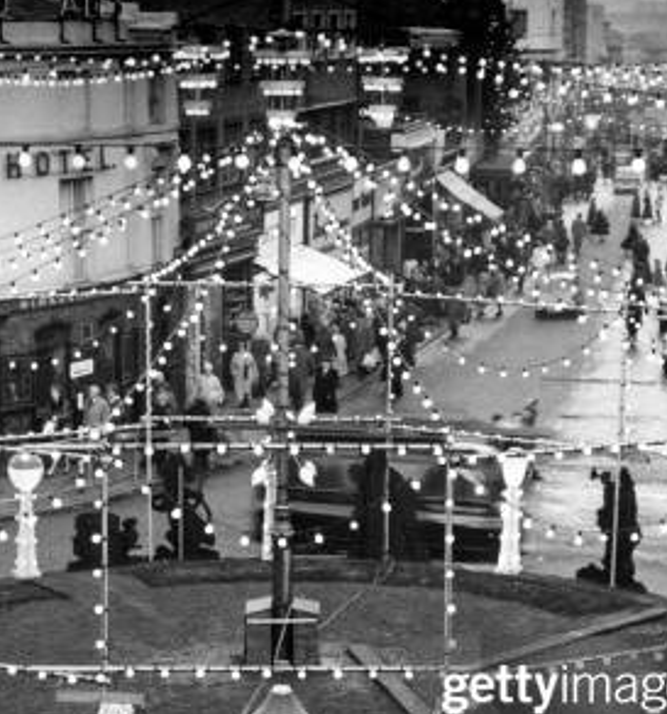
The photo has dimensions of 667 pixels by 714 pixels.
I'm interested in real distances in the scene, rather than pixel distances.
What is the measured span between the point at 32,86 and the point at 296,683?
1990cm

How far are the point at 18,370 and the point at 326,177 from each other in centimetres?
1927

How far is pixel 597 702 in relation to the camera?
20.1 metres

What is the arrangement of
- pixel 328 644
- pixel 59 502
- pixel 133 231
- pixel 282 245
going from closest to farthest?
pixel 282 245 < pixel 328 644 < pixel 59 502 < pixel 133 231

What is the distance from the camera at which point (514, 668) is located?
19411 millimetres

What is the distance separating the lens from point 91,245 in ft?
131

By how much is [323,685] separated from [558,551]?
9.92 metres

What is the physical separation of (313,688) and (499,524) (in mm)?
8526

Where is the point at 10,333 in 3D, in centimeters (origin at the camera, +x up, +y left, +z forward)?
(43, 606, 3805)

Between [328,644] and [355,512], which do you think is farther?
[355,512]

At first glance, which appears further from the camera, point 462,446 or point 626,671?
point 462,446

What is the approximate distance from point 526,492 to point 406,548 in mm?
6825

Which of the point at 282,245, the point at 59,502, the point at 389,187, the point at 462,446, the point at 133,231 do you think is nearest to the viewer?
the point at 282,245

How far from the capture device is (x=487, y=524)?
29.5 meters

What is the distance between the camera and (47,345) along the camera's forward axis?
127ft

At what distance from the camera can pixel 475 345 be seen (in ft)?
180

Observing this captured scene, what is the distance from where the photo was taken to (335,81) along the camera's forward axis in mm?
60239

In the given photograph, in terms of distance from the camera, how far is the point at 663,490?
1410 inches

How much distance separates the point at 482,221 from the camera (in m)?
66.5

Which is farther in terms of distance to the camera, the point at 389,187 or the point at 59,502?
the point at 389,187

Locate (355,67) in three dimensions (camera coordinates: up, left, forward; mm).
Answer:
(7721, -586, 54527)

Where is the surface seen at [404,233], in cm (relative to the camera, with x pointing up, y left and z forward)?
(396, -228, 6542)

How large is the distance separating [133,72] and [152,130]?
2077mm
